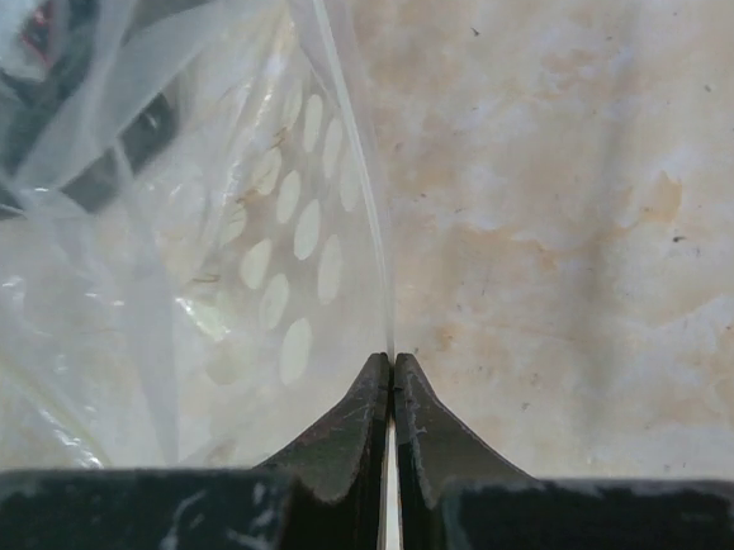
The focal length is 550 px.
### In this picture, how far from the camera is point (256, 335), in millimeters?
about 334 millimeters

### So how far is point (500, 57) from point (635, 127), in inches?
about 3.0 inches

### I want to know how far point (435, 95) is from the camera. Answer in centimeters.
about 28.2 centimeters

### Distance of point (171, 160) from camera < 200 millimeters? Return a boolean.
false

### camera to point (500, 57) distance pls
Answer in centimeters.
about 26.3 centimeters

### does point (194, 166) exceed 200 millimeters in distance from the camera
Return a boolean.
true

